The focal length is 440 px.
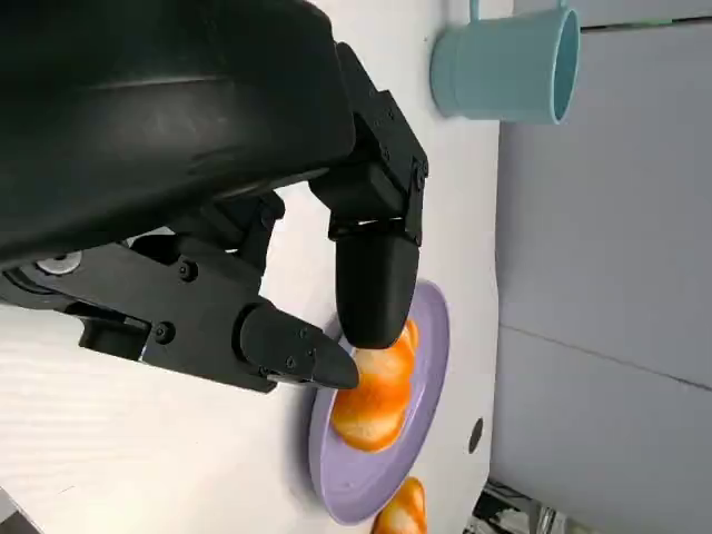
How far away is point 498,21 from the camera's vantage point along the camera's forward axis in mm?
309

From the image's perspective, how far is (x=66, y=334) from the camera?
0.161 metres

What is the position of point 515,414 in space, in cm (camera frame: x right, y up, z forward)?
(26.0, -24.7, 73.8)

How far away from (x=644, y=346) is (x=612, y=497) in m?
0.302

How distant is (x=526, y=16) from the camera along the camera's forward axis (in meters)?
0.301

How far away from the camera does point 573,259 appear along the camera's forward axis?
21.98 inches

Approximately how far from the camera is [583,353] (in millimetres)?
611

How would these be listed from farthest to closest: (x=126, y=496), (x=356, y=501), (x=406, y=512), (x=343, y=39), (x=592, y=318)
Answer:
(x=592, y=318) → (x=406, y=512) → (x=356, y=501) → (x=343, y=39) → (x=126, y=496)

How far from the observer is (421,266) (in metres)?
0.397

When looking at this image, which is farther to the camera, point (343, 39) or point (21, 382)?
point (343, 39)

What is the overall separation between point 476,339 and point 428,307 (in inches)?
8.90

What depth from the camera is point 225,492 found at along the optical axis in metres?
0.246

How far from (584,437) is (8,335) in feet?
2.433

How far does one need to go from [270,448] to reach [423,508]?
0.852 feet

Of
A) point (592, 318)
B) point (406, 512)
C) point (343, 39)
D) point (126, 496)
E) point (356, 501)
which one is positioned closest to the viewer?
point (126, 496)

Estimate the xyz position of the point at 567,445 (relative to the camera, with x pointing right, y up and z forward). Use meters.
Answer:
(0.332, -0.286, 0.700)

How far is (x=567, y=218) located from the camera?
0.538m

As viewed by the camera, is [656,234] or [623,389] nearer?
[656,234]

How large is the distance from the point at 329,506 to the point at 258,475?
0.066 meters

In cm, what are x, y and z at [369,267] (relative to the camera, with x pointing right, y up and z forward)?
(0.2, 0.0, 13.2)

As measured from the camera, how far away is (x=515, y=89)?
11.89 inches

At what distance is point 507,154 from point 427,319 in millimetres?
263

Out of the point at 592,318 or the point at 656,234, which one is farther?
the point at 592,318
